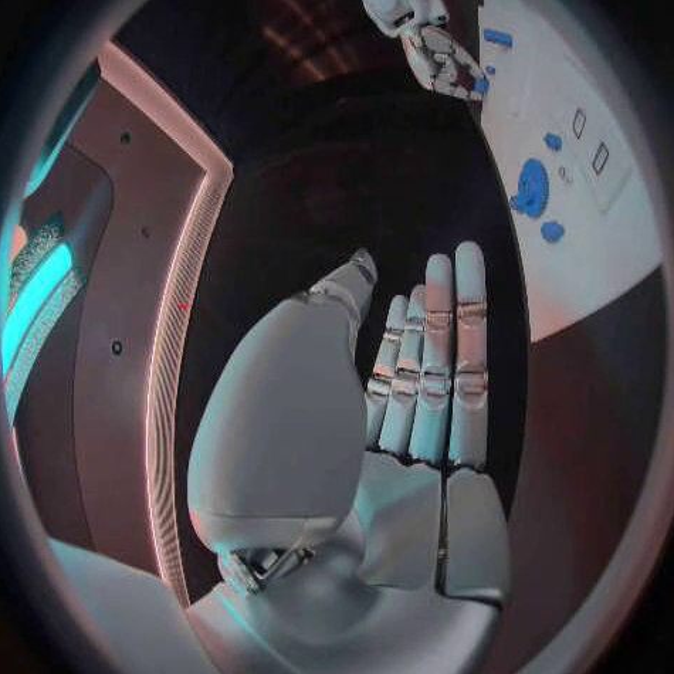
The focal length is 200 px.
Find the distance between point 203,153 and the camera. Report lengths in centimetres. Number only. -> 171.7
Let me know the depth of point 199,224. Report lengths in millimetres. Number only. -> 1643
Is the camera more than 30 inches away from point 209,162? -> Yes.
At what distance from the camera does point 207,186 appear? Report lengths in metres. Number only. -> 1.825
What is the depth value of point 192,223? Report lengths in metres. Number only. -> 1.629
